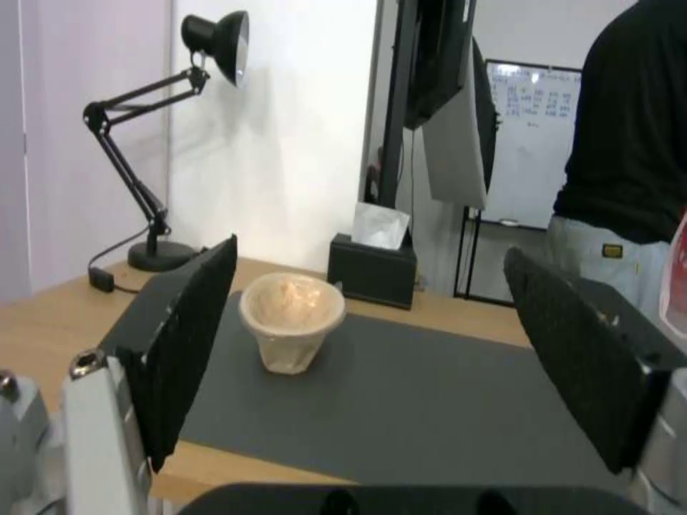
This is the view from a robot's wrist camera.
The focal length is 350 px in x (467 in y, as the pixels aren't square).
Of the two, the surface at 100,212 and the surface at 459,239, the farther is the surface at 459,239.
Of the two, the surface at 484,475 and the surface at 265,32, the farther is the surface at 265,32.
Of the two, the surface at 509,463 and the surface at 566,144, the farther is the surface at 566,144.
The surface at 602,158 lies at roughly 108.4 centimeters from the camera.
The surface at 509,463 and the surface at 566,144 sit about 276.7 centimeters from each other.
